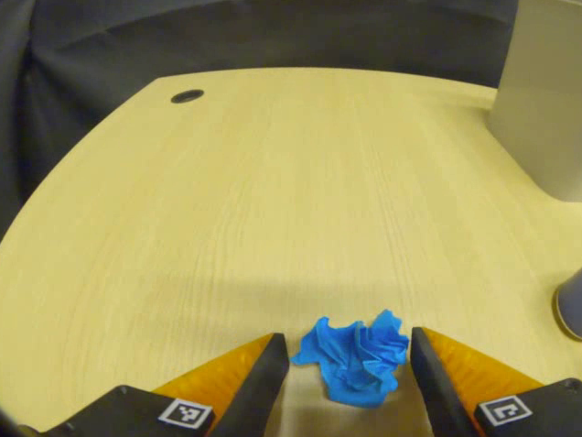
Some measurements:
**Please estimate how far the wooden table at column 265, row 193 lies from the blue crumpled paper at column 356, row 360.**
I'd say 17cm.

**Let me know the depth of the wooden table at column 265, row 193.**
Maybe 25cm.

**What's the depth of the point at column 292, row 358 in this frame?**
It's roughly 15cm from the lens.

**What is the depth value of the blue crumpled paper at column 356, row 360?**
I'd say 13cm.

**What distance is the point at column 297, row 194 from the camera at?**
Close to 25cm.

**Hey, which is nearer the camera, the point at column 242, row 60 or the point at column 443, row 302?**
It's the point at column 443, row 302.

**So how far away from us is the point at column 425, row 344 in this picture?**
Maybe 12cm.

